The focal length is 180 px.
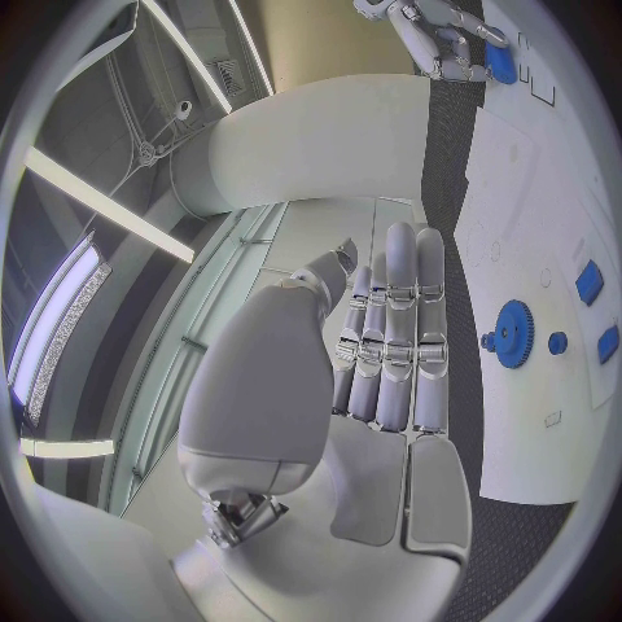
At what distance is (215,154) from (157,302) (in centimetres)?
119.6

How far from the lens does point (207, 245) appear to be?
5.018 ft

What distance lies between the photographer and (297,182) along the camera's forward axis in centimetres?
112.5

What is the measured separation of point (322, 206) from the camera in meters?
1.706

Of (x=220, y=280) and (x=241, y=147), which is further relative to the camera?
(x=220, y=280)

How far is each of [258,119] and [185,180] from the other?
3.205 feet

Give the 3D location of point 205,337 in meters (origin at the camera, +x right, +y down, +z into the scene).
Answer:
(-1.038, 0.193, 1.497)

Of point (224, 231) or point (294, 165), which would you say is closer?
point (294, 165)

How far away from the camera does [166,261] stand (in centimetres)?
143.0

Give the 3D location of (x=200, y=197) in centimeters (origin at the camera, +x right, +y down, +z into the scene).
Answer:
(-113.0, -91.3, 140.2)

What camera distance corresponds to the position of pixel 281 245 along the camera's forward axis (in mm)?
1570

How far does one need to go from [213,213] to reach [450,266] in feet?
6.627

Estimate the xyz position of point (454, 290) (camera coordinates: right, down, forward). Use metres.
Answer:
(0.302, -0.037, 0.310)

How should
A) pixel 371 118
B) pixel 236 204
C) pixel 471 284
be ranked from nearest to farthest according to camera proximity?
pixel 471 284 → pixel 371 118 → pixel 236 204

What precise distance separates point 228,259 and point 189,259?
0.653 metres

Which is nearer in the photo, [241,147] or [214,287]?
[241,147]

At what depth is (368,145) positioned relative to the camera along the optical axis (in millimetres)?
803

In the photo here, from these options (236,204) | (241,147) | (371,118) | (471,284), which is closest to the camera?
(471,284)

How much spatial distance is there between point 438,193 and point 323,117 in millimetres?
765

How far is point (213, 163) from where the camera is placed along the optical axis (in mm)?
1118

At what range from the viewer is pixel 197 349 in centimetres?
143.5

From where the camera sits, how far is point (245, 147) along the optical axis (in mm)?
990

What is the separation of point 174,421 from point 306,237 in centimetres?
178.9
